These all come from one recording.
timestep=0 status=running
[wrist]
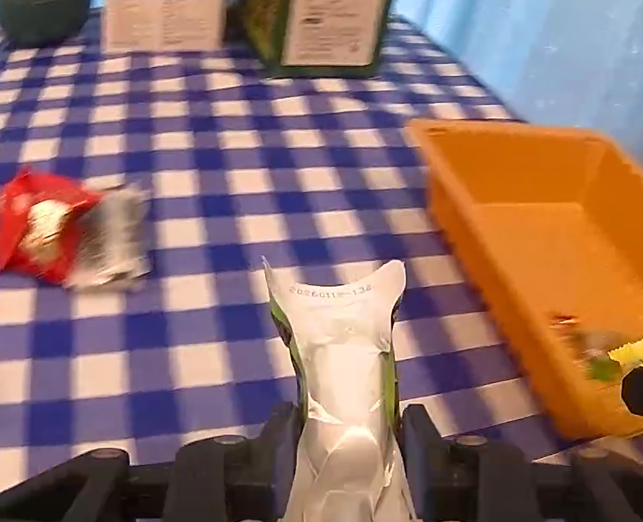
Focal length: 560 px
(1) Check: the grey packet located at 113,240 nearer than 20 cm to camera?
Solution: No
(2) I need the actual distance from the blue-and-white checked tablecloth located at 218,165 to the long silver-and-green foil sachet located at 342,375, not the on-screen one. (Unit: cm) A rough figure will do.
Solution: 31 cm
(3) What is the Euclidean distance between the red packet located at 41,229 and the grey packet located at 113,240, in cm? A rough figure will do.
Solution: 5 cm
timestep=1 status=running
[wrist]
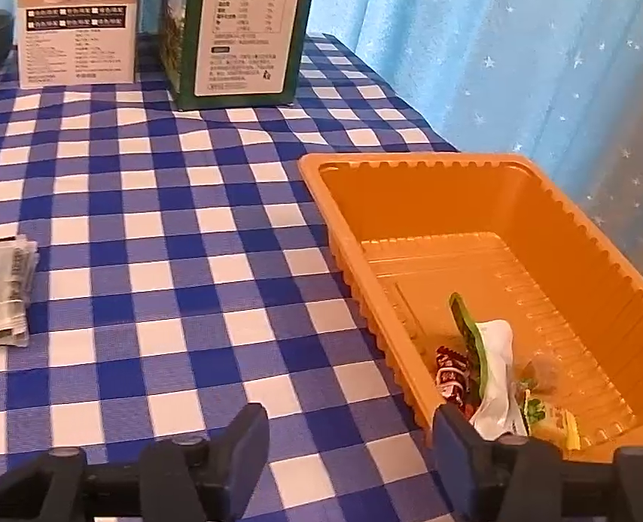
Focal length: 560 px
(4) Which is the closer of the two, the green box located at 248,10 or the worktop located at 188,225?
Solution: The worktop
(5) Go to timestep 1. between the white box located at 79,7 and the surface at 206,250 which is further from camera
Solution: The white box located at 79,7
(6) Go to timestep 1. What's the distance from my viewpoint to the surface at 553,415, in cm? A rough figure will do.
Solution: 32 cm
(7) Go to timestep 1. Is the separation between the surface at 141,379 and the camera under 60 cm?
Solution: Yes
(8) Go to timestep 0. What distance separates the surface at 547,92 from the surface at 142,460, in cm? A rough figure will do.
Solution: 94 cm
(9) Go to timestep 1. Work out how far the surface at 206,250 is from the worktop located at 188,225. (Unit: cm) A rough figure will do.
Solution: 3 cm
